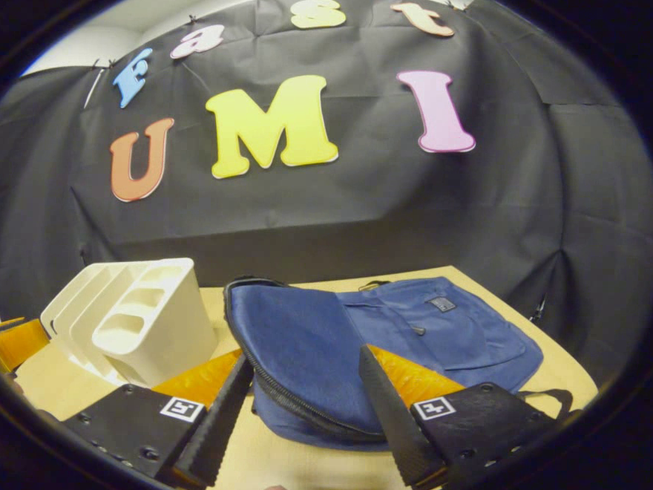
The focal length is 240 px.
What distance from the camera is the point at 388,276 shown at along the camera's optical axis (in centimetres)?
67.7

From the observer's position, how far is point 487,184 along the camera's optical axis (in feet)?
1.834

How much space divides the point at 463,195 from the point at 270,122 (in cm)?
57.8

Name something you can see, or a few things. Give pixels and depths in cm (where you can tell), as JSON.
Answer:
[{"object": "blue schoolbag", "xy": [439, 328], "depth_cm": 27.4}, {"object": "bookshelf", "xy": [142, 321]}]

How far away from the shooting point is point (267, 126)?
0.544m

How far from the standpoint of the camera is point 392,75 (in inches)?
19.29

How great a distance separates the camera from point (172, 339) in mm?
250

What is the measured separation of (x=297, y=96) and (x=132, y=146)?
23.22 inches

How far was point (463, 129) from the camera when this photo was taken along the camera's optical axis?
494mm

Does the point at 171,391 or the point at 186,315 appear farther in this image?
the point at 186,315

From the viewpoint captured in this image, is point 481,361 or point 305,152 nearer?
point 481,361

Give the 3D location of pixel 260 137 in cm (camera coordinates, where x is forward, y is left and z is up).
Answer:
(55.3, 16.9, 32.5)

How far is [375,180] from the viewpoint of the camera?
0.575 metres

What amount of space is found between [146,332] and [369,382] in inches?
9.92

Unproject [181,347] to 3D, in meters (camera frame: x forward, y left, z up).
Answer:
(0.267, 0.208, -0.171)

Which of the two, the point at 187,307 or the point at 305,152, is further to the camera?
the point at 305,152

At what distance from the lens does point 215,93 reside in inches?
19.99

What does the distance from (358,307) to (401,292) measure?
85mm
